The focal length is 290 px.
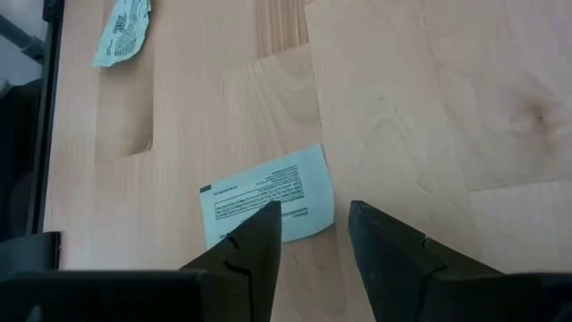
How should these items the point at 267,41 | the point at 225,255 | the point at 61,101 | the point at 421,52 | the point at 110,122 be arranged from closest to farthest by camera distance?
the point at 225,255, the point at 421,52, the point at 267,41, the point at 110,122, the point at 61,101

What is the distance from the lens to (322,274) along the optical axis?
0.364 feet

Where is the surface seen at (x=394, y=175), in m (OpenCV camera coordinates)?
(0.040, 0.005, 0.107)

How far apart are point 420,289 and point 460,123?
0.067 meters

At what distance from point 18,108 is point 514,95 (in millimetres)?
292

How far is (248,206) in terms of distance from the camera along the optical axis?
0.419 feet

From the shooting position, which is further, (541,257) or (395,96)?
(395,96)

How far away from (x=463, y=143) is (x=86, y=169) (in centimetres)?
19.8

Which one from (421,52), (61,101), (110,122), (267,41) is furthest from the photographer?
(61,101)

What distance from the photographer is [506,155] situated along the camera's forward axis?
9.5 cm

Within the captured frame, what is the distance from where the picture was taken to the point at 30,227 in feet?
0.581

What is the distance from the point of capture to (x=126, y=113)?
0.168 meters

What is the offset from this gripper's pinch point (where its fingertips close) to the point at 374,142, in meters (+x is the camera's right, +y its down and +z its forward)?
(0.023, -0.026, 0.003)

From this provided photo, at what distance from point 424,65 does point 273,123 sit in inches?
2.58

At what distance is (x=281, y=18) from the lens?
0.140 m

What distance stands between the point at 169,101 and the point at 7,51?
17.8cm

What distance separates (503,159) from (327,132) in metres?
0.062

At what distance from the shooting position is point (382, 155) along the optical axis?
0.110m

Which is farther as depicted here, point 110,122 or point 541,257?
point 110,122

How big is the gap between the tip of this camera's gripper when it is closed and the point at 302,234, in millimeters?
14

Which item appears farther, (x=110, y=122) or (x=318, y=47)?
(x=110, y=122)

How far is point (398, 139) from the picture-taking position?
109 mm

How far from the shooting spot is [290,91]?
130 mm

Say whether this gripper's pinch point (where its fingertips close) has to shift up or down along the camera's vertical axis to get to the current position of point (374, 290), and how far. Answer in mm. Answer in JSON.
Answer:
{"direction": "down", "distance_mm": 19}

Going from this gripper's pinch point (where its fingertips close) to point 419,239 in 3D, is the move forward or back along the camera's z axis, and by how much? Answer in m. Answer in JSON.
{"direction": "back", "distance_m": 0.037}

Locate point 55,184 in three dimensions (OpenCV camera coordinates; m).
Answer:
(-0.147, 0.014, 0.181)

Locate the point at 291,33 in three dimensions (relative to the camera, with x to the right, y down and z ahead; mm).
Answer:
(2, -61, 136)
